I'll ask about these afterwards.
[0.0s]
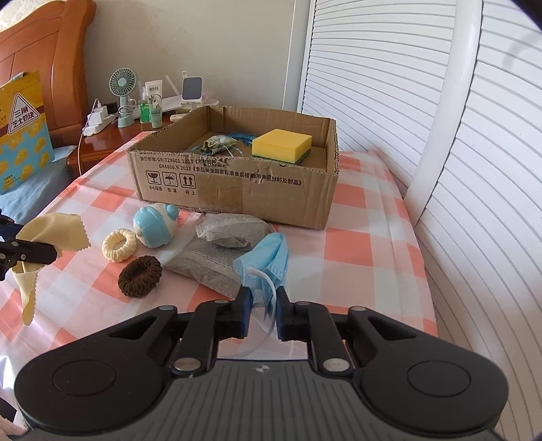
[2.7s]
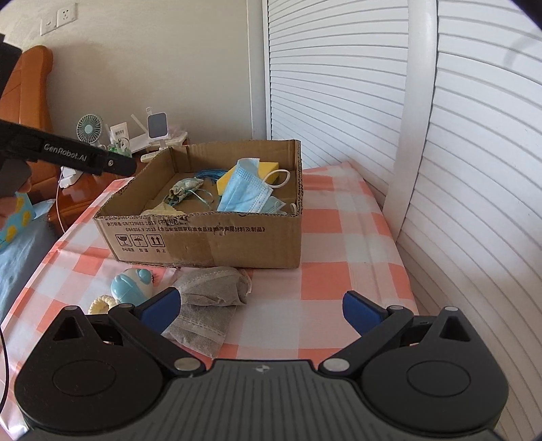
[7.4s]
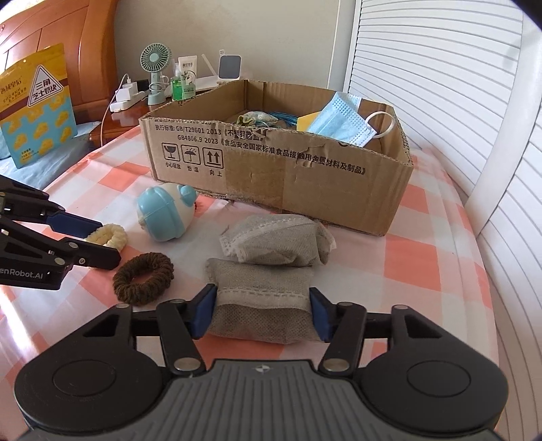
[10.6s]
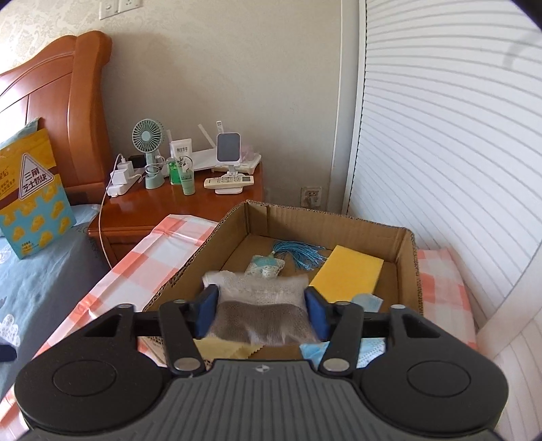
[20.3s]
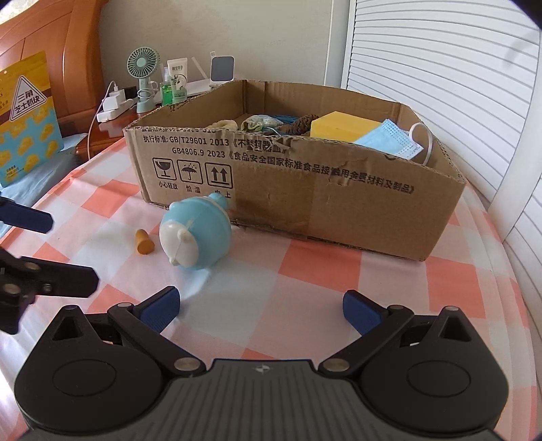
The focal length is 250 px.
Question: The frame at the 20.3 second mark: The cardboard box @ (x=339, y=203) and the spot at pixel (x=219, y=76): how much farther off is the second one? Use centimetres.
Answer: Just about 42.4 centimeters.

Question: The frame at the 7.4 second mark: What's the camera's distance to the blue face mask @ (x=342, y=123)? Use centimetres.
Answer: Maybe 20.6 centimeters.

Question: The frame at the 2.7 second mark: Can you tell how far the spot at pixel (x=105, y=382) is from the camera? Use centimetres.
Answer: The camera is 4.7 centimeters from the spot at pixel (x=105, y=382).

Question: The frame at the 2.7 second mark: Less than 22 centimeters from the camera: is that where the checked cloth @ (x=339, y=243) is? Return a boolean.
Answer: false

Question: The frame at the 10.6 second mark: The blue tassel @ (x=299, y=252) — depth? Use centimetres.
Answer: It's 35.8 centimeters away.

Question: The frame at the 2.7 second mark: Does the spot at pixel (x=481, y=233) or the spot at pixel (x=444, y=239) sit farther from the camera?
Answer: I'd go with the spot at pixel (x=444, y=239).

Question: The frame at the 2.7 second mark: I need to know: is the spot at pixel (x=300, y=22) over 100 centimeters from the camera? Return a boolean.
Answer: false

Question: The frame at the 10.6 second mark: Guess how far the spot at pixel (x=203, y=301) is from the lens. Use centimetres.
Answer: Estimated at 11.6 centimeters.

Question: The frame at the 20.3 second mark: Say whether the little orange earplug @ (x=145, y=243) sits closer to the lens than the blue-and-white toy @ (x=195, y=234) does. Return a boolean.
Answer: false

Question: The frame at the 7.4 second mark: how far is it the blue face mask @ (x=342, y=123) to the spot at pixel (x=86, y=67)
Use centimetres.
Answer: Best guess: 85.5 centimeters.

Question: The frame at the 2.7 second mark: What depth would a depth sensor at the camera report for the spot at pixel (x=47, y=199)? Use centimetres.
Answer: The depth is 65.1 centimeters.

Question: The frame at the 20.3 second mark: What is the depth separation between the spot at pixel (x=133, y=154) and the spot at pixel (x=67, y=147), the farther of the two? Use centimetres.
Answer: The gap is 35.6 centimeters.

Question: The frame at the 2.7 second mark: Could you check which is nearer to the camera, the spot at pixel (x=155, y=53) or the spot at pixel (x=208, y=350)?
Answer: The spot at pixel (x=208, y=350) is the nearer one.

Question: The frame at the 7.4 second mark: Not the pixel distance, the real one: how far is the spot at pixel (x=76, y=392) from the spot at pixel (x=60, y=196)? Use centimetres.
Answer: Best guess: 30.5 centimeters.

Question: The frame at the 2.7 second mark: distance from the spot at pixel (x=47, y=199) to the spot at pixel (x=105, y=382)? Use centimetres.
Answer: That's roughly 96.1 centimeters.

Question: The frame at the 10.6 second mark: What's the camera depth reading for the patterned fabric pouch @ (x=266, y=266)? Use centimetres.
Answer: The patterned fabric pouch @ (x=266, y=266) sits about 30.5 centimeters away.

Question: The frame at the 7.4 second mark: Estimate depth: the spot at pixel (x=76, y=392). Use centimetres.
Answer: The spot at pixel (x=76, y=392) sits about 3.8 centimeters away.

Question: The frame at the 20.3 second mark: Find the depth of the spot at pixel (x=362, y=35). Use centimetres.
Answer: About 56.7 centimeters from the camera.

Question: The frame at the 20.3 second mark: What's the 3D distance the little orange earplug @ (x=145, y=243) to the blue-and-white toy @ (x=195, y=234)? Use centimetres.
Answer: About 5.7 centimeters apart.

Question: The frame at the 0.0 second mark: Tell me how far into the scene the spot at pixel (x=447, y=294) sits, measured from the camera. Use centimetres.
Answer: 28.8 centimeters, roughly.

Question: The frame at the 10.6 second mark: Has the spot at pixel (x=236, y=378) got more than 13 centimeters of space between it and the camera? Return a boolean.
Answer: false

